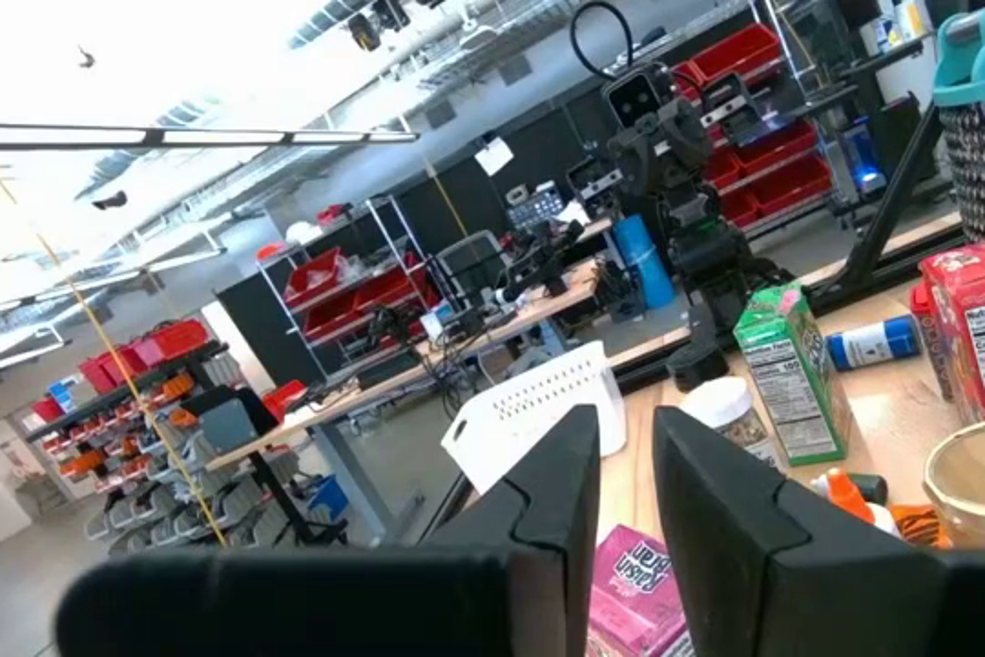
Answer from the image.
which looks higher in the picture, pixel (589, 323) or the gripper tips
Pixel (589, 323)
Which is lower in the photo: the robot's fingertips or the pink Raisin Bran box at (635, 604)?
The pink Raisin Bran box at (635, 604)
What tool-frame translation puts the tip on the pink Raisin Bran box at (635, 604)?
Right by 14mm, down by 123mm, forward by 84mm
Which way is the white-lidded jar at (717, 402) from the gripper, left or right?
Right
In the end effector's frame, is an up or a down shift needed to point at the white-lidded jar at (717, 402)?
Down
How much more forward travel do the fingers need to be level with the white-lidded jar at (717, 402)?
Approx. 234mm
